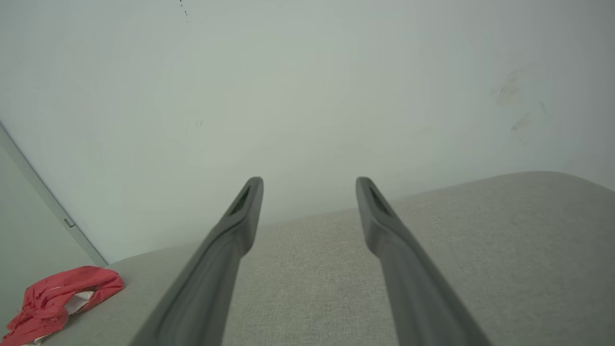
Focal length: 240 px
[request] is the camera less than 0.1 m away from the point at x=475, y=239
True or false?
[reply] false
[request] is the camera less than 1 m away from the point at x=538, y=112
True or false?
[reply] true
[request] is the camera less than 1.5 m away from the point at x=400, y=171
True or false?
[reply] true
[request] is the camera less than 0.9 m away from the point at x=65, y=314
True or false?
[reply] true
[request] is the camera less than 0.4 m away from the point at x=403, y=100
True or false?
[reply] false
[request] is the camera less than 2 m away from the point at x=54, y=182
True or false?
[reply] true
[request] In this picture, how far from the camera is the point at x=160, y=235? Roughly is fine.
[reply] 0.79 m
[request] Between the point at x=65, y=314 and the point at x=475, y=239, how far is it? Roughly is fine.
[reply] 0.68 m
